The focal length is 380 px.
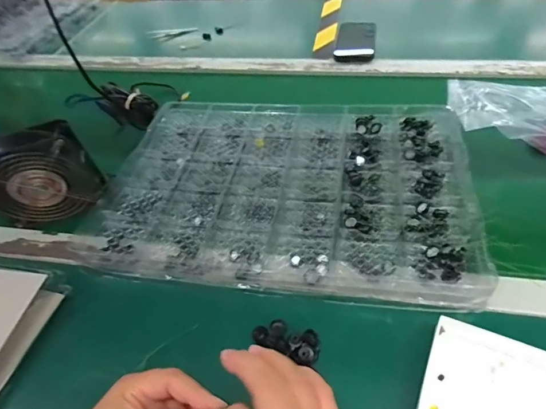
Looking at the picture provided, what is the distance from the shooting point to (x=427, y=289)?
377mm

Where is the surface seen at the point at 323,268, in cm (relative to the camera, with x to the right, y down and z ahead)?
(5.4, 6.8, 40.5)

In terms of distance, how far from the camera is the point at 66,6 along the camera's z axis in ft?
3.674

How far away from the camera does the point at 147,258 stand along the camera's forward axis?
1.463 ft

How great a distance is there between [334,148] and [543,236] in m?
0.331

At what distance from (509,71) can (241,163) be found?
492 millimetres

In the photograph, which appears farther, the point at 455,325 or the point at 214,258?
the point at 214,258

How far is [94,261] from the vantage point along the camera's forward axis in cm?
45.2

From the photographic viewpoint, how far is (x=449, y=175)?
1.540 feet

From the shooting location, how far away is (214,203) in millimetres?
489

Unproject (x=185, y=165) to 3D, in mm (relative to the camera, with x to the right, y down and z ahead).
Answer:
(-122, -55, 545)

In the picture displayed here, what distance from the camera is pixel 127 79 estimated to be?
0.789m

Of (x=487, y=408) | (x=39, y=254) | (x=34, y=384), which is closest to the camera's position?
(x=487, y=408)

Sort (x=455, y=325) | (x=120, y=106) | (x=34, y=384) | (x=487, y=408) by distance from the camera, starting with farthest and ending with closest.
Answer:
(x=120, y=106) → (x=34, y=384) → (x=455, y=325) → (x=487, y=408)

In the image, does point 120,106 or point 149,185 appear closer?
point 149,185

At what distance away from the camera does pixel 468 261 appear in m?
0.376

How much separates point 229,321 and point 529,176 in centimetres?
46.9

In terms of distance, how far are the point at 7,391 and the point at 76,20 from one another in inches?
40.20

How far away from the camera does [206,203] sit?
0.492 metres

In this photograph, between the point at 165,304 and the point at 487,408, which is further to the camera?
the point at 165,304

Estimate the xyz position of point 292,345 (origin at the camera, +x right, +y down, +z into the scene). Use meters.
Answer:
(0.019, 0.134, 0.364)

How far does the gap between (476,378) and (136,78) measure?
30.12 inches

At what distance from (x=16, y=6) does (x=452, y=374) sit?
58.76 inches
